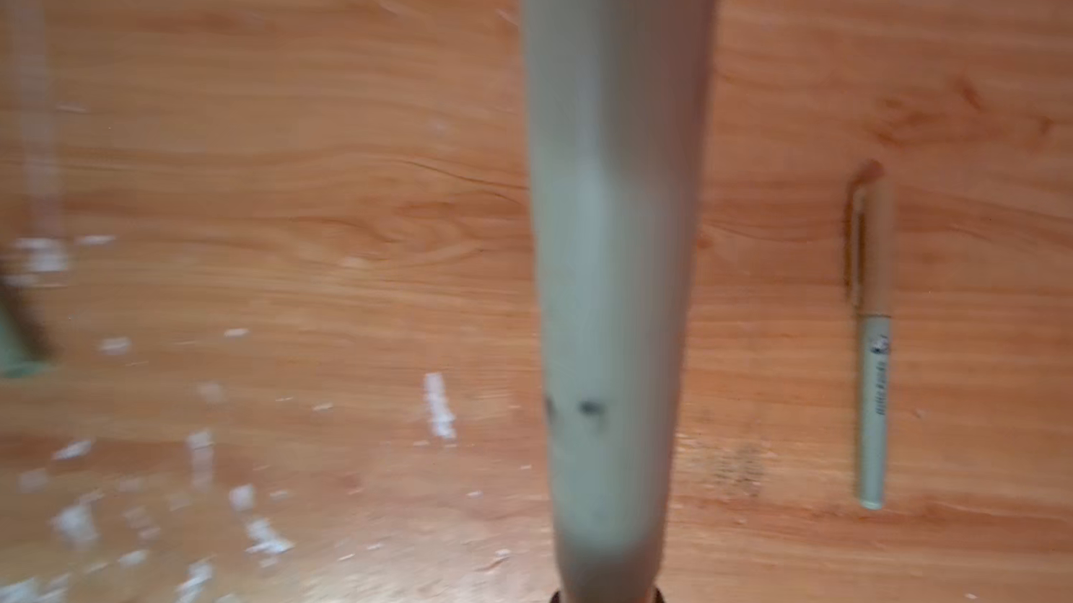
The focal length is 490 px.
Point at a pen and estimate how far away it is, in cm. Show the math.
Location: (874, 221)
Opposite edges: (871, 164), (871, 508)
Span in the image = 508 - 164 = 344 px
Actual span ≈ 14.7 cm
Distance from the camera = focal length × actual span / span in the image = 490 × 14.7 / 344 = 20.9 cm
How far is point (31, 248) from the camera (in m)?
0.206
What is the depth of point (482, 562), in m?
0.216
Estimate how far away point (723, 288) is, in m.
0.220
